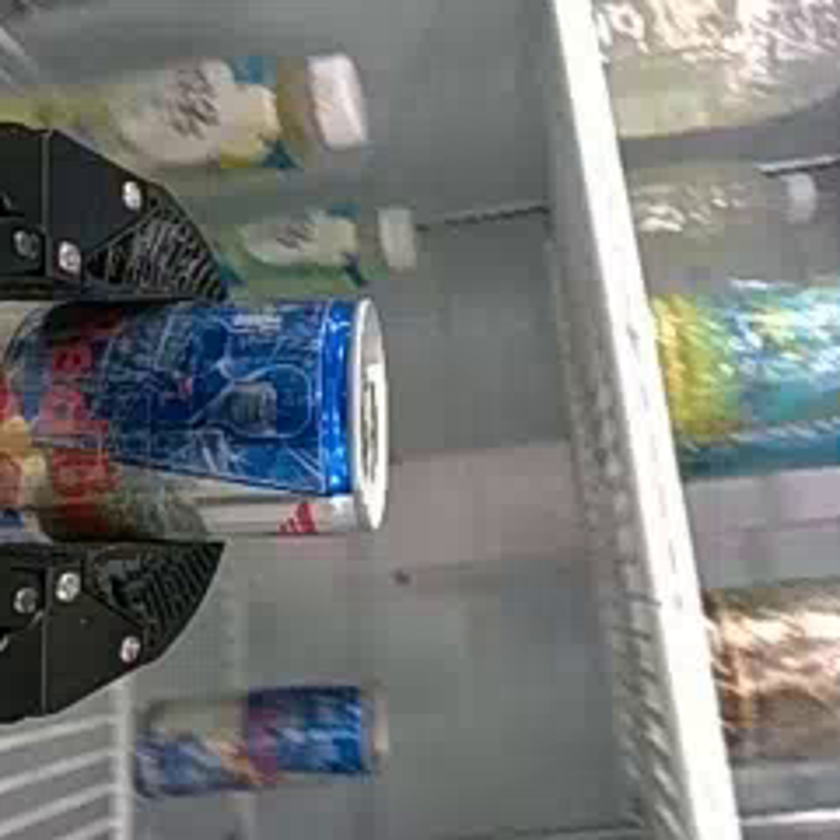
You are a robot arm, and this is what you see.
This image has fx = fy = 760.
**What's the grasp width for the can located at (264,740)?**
For the can located at (264,740), the width is 4.8 centimeters.

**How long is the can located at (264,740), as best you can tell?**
The maximum extent of the can located at (264,740) is roughly 13.8 centimeters.

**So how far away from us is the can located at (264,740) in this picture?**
The can located at (264,740) appears at a camera distance of 40.0 centimeters.

